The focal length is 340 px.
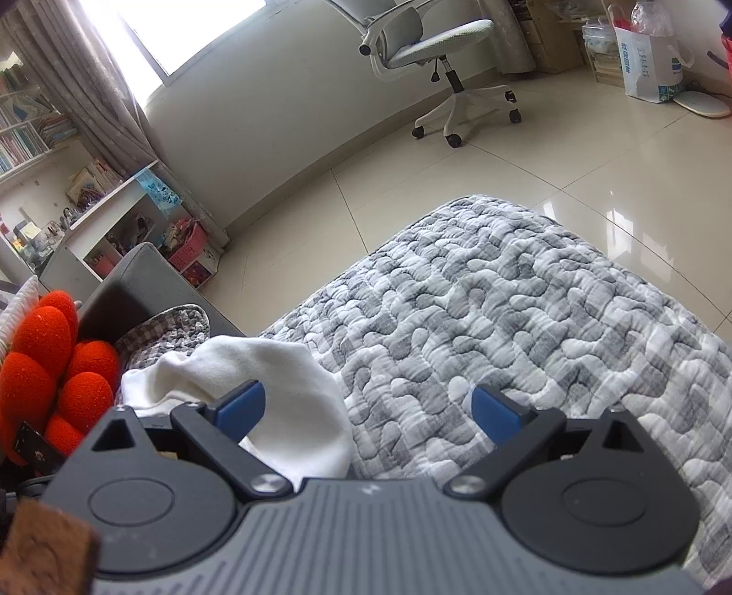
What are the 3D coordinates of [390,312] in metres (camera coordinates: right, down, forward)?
(0.017, 0.007, 0.252)

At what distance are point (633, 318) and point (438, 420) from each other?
12.8cm

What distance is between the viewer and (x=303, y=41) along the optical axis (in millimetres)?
1468

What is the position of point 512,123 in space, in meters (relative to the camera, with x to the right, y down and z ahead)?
(0.634, -0.787, 1.240)

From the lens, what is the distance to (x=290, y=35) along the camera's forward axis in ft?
4.695

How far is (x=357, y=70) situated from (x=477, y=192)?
123.0 centimetres

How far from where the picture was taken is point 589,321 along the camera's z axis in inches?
6.51

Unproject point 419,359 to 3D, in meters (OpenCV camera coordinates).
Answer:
(0.033, 0.036, 0.212)

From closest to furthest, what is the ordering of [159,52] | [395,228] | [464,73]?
[395,228] < [159,52] < [464,73]

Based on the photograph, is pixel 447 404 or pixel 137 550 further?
pixel 447 404

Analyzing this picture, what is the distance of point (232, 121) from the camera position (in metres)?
1.662

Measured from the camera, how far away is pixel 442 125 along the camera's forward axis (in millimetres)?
1519

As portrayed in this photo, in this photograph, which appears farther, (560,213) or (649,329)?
(560,213)

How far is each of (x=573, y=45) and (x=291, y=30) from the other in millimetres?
1662

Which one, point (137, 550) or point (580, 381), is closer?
point (137, 550)

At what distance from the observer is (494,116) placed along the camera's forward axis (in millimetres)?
1372

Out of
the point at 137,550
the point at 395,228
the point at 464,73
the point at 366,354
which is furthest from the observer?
the point at 464,73

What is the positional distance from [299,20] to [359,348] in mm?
2011

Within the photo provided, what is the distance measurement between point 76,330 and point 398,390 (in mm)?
696

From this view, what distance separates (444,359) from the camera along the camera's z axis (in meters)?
0.202

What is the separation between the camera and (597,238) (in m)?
0.664

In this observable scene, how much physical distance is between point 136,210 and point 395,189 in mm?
1443

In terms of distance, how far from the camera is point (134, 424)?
6.8 centimetres
